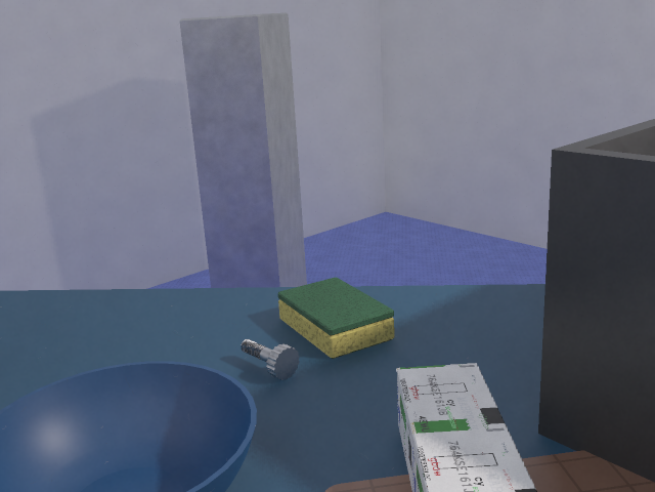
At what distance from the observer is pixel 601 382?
14.62 inches

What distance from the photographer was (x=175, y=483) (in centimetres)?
38.1

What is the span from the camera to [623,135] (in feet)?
1.26

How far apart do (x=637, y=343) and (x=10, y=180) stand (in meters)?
2.67

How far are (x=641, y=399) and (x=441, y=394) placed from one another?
0.10 m

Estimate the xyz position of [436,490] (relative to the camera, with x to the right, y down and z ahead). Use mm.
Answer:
(48, 107, 305)

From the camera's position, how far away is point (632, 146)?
15.45 inches

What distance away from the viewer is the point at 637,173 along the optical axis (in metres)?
0.33

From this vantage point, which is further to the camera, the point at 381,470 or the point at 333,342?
the point at 333,342

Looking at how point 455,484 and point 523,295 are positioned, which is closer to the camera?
point 455,484

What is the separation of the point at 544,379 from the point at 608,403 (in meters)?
0.04

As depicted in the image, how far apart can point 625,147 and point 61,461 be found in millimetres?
361

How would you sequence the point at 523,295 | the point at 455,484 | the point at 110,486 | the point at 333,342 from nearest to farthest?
the point at 455,484
the point at 110,486
the point at 333,342
the point at 523,295

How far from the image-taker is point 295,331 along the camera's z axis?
56.3 cm

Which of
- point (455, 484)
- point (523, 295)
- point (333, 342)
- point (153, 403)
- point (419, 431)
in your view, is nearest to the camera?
point (455, 484)

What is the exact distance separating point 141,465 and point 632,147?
0.33 m

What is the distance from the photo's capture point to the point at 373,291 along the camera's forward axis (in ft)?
2.08

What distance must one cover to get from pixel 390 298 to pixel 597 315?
0.877ft

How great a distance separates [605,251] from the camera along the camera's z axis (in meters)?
0.35

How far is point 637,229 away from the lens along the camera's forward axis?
33.5cm

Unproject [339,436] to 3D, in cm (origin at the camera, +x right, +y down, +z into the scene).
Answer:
(0.7, 11.5, 42.2)

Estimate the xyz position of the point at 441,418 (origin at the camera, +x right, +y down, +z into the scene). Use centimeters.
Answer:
(5.9, 8.9, 35.7)
